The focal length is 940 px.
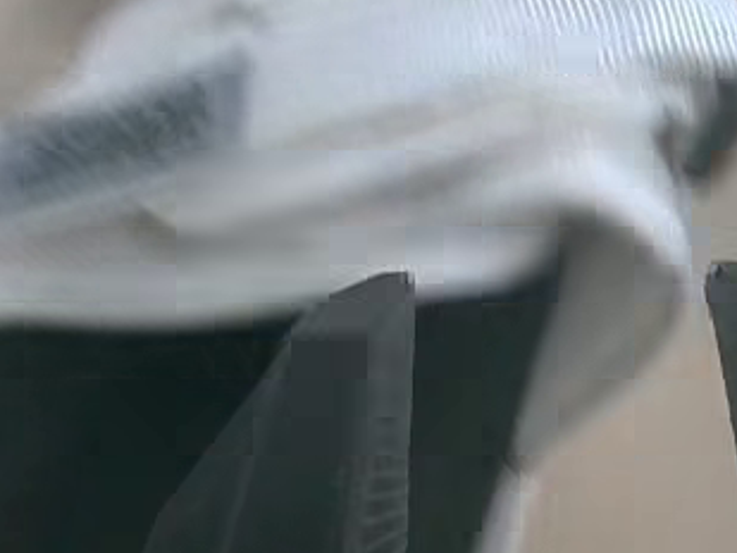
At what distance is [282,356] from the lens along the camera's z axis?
7.8 centimetres

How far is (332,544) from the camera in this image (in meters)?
0.06

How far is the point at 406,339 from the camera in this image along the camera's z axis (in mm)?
88

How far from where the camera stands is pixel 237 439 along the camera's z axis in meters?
0.07

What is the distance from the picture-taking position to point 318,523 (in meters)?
0.06

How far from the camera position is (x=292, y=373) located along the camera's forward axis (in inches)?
2.96

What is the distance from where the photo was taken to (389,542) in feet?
0.23
